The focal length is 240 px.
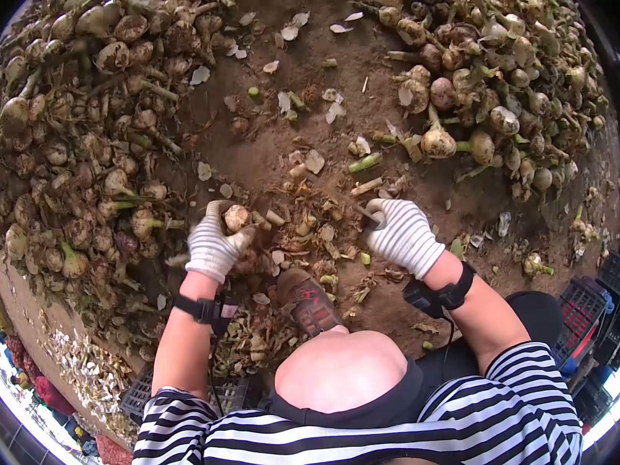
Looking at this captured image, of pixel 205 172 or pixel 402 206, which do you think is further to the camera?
pixel 205 172

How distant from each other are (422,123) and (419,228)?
0.231m

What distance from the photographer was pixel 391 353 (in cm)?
18.6

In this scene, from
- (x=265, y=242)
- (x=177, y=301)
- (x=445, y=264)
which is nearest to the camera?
(x=445, y=264)

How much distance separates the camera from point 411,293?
29.5 cm

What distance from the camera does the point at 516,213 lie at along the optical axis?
1.419 ft

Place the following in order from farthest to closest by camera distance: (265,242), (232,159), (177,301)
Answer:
1. (265,242)
2. (232,159)
3. (177,301)

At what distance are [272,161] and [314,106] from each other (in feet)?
0.417

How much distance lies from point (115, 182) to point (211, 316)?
1.026 ft

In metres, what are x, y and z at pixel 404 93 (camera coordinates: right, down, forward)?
(0.161, -0.236, 0.333)

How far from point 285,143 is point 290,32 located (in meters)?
0.224

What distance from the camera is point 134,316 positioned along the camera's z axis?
521mm

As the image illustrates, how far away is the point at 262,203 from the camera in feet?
1.402

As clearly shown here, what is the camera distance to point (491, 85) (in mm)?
275

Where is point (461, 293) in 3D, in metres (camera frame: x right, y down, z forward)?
(0.185, 0.073, 0.242)

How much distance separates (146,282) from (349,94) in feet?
2.065

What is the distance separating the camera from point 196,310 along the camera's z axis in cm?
28.2

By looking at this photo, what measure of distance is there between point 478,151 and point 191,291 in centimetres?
52.4

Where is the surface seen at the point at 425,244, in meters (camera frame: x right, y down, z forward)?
(0.139, 0.014, 0.266)

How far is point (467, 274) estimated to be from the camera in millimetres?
246

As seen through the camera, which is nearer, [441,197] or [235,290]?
[441,197]

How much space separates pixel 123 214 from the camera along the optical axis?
1.292 feet

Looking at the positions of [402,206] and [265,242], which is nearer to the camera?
[402,206]
